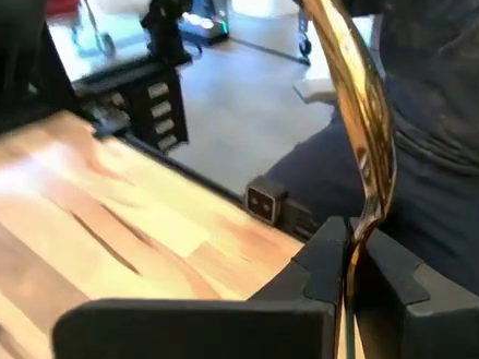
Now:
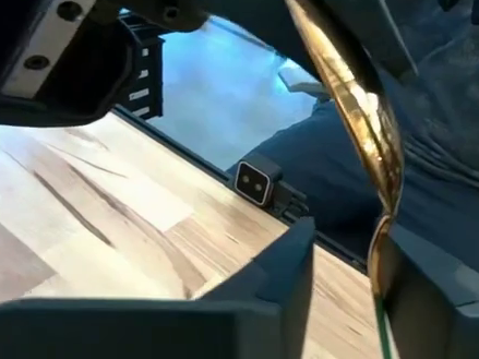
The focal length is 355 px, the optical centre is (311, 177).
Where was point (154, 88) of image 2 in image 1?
[177, 119]
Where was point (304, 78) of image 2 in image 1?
[320, 87]
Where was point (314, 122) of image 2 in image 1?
[331, 132]
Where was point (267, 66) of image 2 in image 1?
[290, 76]
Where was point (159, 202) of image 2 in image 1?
[180, 230]
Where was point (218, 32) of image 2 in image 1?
[243, 48]
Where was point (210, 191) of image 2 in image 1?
[225, 215]
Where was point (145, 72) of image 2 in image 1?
[167, 106]
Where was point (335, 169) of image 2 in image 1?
[352, 177]
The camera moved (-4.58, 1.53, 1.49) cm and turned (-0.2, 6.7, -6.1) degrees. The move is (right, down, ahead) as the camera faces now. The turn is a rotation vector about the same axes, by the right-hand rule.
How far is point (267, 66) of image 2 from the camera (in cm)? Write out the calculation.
In image 1: (290, 76)
Lens distortion: small
With the camera's turn undone = (290, 76) rotated by (0.2, -6.7, 6.1) degrees = (259, 70)
Shift in x = 259 - 267 = -8 px, too small to triangulate
Estimated depth ~ 263.7 cm
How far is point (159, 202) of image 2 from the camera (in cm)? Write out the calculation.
In image 1: (180, 230)
Lens distortion: small
With the camera's turn undone = (180, 230) rotated by (0.2, -6.7, 6.1) degrees = (125, 214)
Shift in x = 125 - 159 = -34 px
Pixels from centre = 125 - 311 = -186 px
Depth = (focal length * move right - pixels from centre * move ahead) / shift = (355 * (-4.58) - (-186) * 1.49) / (-34) = (-1625.9 - (-277.14)) / (-34) = -1348.76 / (-34) = 39.7 cm
